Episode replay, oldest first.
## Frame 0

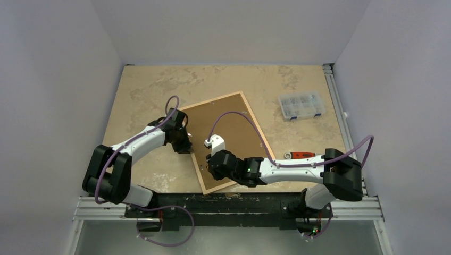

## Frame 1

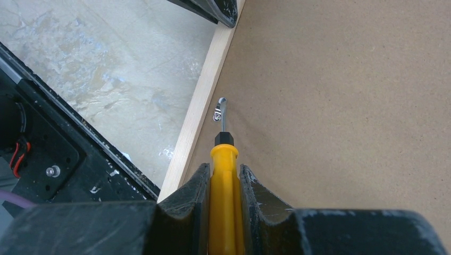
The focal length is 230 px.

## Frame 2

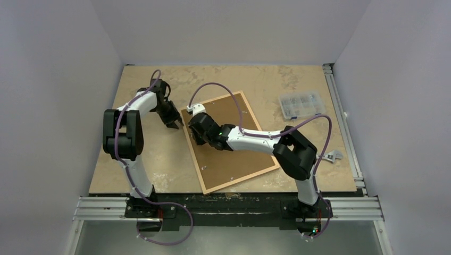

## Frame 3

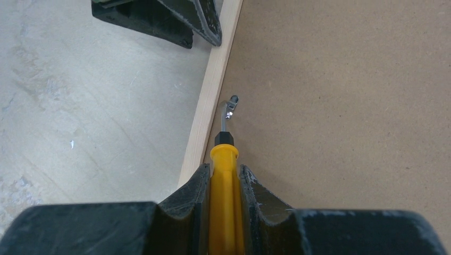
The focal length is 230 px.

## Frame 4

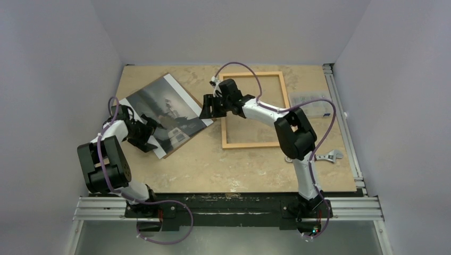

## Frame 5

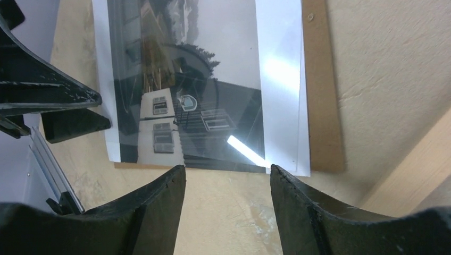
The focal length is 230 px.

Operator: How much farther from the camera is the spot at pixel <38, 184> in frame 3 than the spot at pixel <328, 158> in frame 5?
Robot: 2.8 in
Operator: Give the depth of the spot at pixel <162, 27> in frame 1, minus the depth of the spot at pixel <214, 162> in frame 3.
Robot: 3.8 in
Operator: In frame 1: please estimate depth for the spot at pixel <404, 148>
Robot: 7.3 in
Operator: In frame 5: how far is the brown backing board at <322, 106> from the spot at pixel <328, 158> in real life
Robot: 1.5 in
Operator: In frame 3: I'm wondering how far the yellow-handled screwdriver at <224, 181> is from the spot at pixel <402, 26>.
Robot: 7.6 in
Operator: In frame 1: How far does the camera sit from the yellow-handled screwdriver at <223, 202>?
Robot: 4.6 in
